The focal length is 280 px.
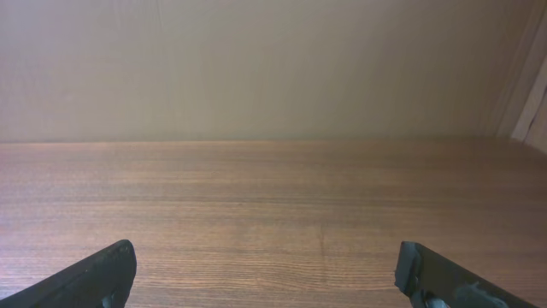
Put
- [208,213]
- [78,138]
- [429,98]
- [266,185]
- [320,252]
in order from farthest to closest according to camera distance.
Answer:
[78,138] → [429,98] → [266,185] → [208,213] → [320,252]

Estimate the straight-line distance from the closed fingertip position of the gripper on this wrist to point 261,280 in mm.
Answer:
228

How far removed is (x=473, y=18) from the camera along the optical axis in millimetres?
531

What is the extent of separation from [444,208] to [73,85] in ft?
2.443

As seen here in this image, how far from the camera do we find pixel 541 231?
1.167ft

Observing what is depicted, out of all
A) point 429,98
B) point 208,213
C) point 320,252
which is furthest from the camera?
point 429,98

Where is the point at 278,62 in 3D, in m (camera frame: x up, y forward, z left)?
(0.187, 0.573, -0.016)

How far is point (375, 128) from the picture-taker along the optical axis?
632 millimetres

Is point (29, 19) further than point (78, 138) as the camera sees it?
No

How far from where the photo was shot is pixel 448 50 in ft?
1.829

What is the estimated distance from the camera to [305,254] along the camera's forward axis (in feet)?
1.084

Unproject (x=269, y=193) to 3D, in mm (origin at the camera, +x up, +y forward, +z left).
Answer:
(-64, 443, 2)

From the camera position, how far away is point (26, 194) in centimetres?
45.4

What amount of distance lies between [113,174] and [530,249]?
630mm

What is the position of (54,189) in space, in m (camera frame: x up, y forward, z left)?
(-0.061, 0.466, 0.367)

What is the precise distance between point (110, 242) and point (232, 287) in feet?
0.584

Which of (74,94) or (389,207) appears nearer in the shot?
(389,207)

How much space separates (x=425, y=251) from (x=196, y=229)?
1.091 feet

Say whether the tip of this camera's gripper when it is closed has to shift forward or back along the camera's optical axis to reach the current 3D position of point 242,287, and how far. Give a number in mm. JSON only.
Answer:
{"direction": "forward", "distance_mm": 196}

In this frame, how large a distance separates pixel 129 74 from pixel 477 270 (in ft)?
2.198

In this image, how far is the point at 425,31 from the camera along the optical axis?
0.543 metres

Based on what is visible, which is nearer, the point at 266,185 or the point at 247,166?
the point at 266,185

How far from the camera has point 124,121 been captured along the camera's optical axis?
2.076 feet

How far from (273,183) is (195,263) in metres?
0.191

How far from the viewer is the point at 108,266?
0.257ft

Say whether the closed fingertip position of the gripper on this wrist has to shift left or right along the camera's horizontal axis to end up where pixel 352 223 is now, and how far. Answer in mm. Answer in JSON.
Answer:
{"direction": "right", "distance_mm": 112}

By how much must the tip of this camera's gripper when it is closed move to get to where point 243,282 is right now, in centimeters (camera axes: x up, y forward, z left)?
(-10.4, 20.2, 2.9)
